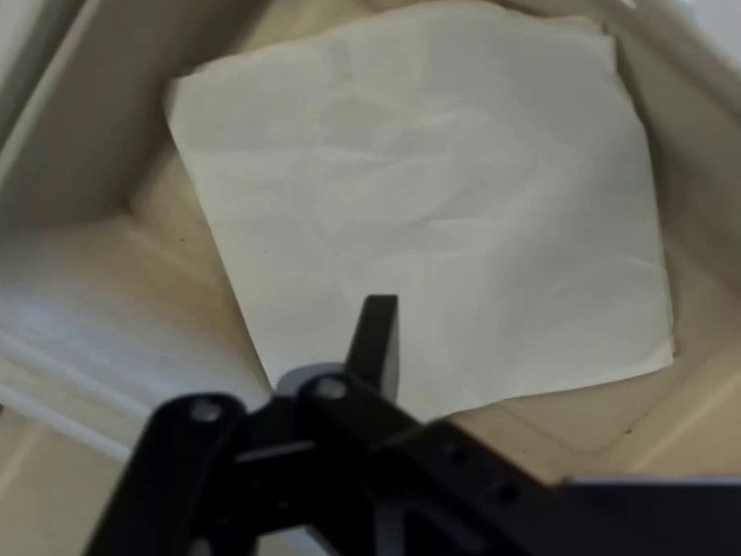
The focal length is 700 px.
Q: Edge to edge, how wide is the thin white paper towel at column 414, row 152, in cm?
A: 12
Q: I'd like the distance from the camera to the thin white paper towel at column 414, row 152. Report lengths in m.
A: 0.19
